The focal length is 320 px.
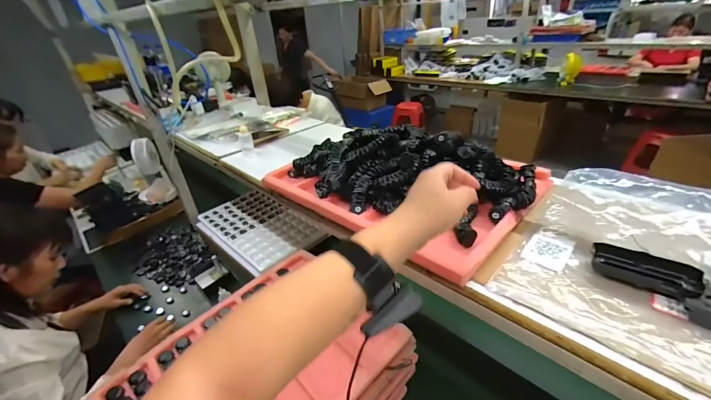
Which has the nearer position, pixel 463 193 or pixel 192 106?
pixel 463 193

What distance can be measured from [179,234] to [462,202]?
1.33 metres

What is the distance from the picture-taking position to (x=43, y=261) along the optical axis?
2.503ft

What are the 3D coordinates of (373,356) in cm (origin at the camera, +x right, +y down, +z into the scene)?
(3.3, 29.0, 58.6)

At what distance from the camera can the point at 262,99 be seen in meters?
1.31

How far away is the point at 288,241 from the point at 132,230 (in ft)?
2.56

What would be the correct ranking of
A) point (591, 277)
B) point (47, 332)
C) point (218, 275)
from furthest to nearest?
point (218, 275) → point (47, 332) → point (591, 277)

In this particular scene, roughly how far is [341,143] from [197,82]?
1007 mm

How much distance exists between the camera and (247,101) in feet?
4.36

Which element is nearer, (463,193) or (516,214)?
(463,193)

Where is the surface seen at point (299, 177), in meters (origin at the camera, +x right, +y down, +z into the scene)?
(-0.127, -0.051, 0.720)

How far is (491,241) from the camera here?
18.30 inches

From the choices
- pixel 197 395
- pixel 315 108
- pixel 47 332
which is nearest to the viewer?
pixel 197 395

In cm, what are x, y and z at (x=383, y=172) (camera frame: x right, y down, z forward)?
(5.0, -5.0, 57.7)

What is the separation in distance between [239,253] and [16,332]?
0.54 meters

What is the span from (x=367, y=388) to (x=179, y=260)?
932 mm

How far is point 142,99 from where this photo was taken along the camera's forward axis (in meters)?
1.00

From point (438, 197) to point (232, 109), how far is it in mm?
1127

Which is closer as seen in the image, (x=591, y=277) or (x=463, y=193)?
(x=463, y=193)

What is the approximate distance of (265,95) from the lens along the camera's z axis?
1.31 metres

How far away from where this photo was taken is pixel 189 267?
3.838 feet

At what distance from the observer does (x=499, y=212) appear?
51.4 centimetres

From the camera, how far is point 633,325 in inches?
13.47
